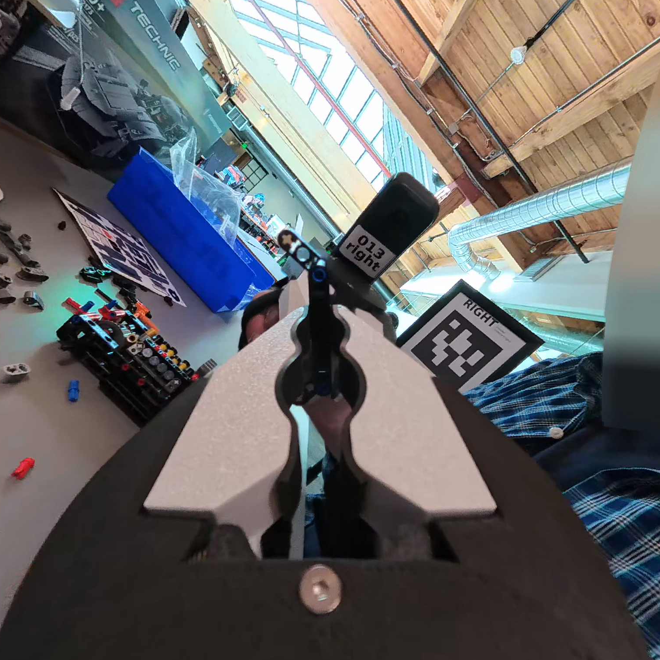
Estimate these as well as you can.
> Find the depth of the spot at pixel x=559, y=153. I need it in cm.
about 350.6 cm
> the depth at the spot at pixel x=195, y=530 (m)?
about 0.058 m
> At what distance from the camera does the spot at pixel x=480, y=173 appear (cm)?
about 422.7 cm
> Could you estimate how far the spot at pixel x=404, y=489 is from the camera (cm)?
about 6.5 cm
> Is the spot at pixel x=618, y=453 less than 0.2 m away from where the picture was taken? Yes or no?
no
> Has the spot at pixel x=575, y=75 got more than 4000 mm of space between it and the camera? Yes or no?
no
